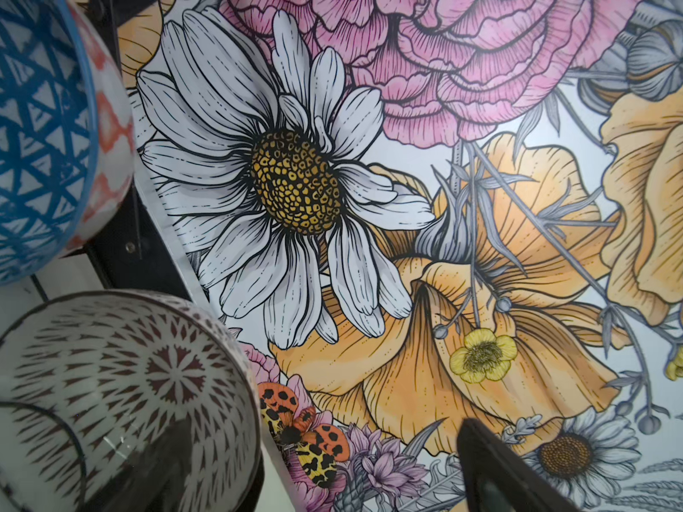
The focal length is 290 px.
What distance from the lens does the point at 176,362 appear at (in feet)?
0.502

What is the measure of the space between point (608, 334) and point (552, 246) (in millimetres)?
102

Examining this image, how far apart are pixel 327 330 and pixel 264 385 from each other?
104mm

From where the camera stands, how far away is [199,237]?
304mm

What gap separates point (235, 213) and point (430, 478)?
362 mm

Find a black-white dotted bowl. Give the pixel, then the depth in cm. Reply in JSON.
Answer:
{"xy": [120, 389], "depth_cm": 14.8}

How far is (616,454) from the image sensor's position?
1.023 ft

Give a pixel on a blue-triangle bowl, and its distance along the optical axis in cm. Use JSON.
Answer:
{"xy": [4, 146], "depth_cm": 13.1}

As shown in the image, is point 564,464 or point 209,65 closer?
point 209,65

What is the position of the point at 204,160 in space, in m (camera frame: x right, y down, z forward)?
(-0.140, -0.090, 0.289)

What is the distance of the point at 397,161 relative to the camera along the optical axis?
0.901ft

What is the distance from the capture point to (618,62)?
25.2 centimetres

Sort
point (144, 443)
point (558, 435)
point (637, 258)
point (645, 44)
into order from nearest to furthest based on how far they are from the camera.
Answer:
point (144, 443) → point (645, 44) → point (637, 258) → point (558, 435)

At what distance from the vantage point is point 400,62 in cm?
26.1

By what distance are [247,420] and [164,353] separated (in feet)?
0.203

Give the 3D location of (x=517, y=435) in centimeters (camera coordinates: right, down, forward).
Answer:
(19.2, 18.4, 31.5)

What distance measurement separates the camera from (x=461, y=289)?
29.1cm

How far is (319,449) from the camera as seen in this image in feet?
1.116

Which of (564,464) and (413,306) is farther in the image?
(564,464)
